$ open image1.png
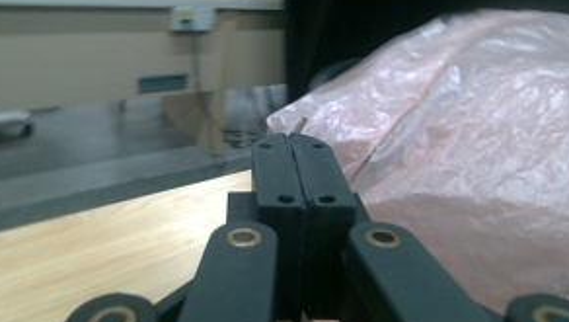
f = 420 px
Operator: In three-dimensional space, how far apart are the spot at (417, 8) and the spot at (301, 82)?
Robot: 0.50 m.
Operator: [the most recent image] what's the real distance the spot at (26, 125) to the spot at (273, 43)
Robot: 1.22 m.
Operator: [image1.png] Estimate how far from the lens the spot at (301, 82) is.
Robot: 1.69 m.
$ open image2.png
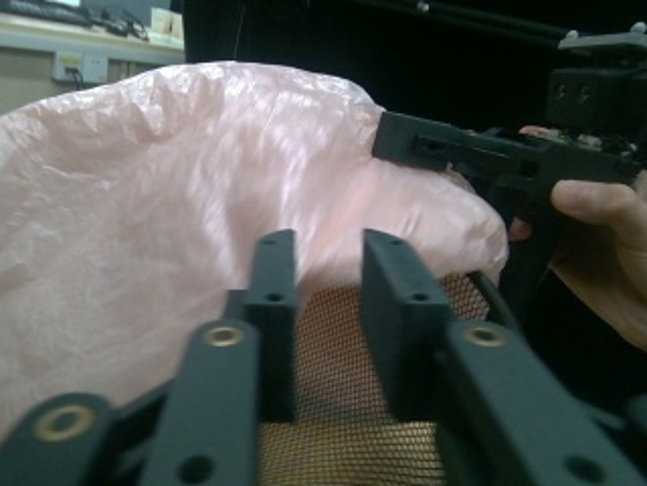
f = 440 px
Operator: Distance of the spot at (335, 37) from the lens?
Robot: 1.38 m.
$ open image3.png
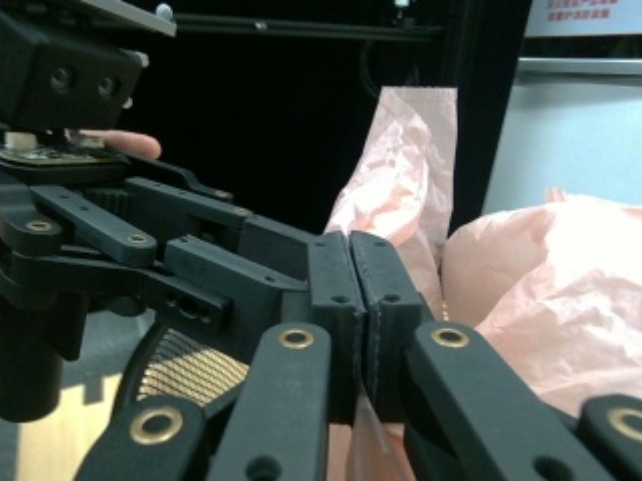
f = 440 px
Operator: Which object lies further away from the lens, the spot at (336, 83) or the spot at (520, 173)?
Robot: The spot at (520, 173).
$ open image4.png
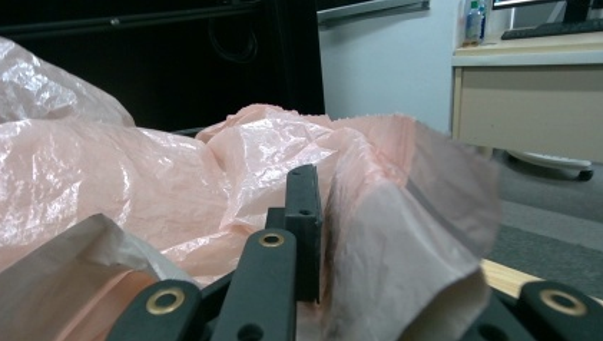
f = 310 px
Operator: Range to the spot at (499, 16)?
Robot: 1.55 m.
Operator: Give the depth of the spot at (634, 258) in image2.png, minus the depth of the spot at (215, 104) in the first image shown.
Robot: -1.61 m.
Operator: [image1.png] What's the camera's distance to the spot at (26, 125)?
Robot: 1.88 m.
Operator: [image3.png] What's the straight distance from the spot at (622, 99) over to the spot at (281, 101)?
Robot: 1.06 m.
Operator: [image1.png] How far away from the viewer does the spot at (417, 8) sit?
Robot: 1.45 m.
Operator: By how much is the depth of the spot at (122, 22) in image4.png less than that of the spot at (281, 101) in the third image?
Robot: 0.32 m.
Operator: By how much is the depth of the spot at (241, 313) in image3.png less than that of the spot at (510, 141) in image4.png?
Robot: 1.19 m.
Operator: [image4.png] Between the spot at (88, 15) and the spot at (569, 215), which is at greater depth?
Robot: The spot at (569, 215).
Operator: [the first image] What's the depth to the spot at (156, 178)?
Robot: 1.72 m.
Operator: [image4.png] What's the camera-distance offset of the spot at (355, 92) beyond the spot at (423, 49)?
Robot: 0.34 m.
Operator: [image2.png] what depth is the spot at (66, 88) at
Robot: 1.38 m.
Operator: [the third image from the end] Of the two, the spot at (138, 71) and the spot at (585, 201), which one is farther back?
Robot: The spot at (138, 71).
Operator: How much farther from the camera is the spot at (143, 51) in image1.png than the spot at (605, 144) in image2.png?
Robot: 1.29 m.
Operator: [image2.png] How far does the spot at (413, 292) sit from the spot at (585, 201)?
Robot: 0.17 m.
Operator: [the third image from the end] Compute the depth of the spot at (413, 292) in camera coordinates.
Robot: 0.09 m.
